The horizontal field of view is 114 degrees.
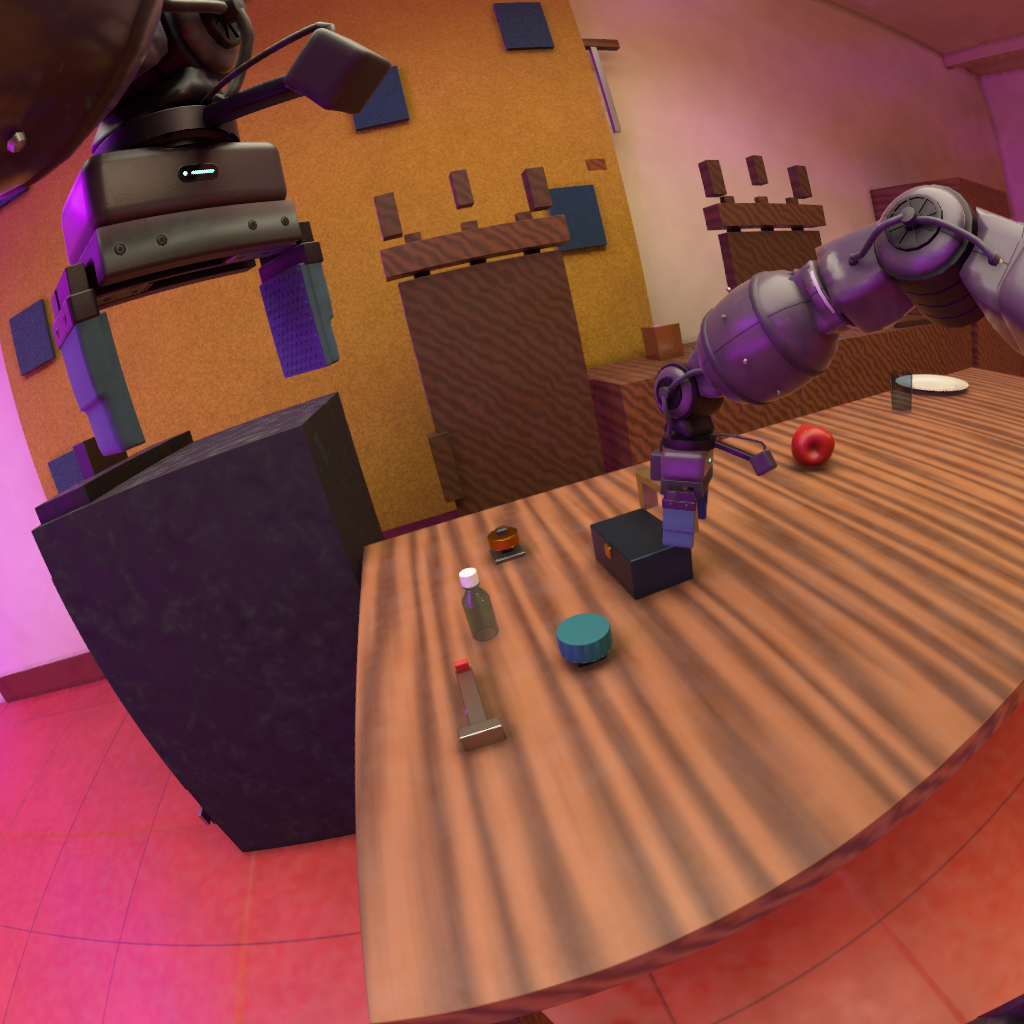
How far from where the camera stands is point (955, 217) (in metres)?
0.229

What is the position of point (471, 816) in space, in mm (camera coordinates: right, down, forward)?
(-35, 265, 393)

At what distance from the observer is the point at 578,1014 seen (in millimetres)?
646

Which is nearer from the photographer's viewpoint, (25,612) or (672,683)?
(672,683)

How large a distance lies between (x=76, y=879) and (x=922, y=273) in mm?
2343

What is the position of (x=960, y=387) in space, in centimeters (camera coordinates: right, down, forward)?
(137.1, -38.1, 112.0)

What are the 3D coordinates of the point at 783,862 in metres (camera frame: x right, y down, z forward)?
(0.197, 0.255, 0.277)

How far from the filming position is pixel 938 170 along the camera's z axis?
2414 millimetres

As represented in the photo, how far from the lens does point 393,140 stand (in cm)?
165.3

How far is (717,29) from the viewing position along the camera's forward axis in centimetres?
183.6

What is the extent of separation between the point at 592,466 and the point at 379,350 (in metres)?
0.954

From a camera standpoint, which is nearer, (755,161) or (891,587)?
(891,587)

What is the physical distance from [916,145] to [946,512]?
13.170 feet

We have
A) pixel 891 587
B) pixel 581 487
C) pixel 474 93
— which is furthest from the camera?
pixel 474 93

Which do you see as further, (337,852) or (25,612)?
(25,612)

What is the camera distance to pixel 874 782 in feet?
1.002

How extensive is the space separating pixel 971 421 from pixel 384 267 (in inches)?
65.21

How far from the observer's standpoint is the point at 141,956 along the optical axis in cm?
74.5

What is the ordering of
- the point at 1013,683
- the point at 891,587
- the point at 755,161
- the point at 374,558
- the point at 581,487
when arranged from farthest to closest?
the point at 755,161
the point at 581,487
the point at 374,558
the point at 891,587
the point at 1013,683

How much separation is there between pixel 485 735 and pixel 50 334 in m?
2.431

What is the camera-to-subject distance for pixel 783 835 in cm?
29.8

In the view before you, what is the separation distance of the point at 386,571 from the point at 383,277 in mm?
1413

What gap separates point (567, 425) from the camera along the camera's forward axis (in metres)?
1.660
